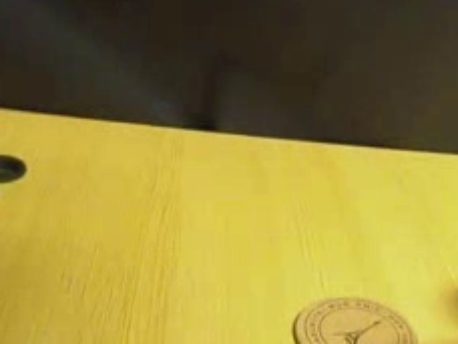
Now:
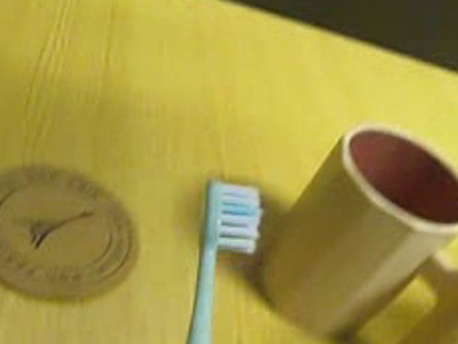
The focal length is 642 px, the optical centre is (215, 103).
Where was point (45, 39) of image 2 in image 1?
[296, 206]
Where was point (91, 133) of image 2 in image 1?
[360, 270]
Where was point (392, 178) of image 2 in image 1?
out of view
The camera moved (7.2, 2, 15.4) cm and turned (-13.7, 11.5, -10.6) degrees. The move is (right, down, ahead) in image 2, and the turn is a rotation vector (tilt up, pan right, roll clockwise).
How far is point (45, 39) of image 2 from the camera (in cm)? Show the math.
Same point in image 1: (296, 206)
Lens distortion: too large to triangulate
Estimated depth ≈ 45.7 cm
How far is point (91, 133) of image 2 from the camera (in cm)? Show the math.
Same point in image 1: (360, 270)
Lens distortion: too large to triangulate
Estimated depth ≈ 39.0 cm
